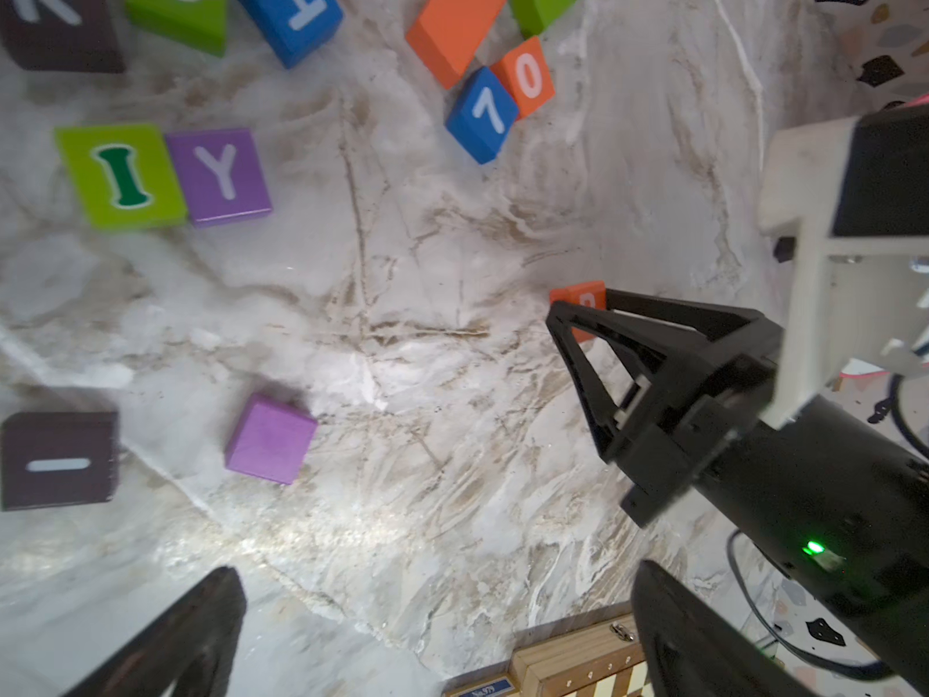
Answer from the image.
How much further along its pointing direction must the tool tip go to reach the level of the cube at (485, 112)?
16.9 cm
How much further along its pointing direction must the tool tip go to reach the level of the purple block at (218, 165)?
9.9 cm
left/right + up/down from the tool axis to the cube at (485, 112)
Right by 2.4 cm and up by 10.4 cm
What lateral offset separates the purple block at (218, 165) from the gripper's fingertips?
Left by 8.2 cm
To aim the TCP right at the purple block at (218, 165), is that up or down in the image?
Up
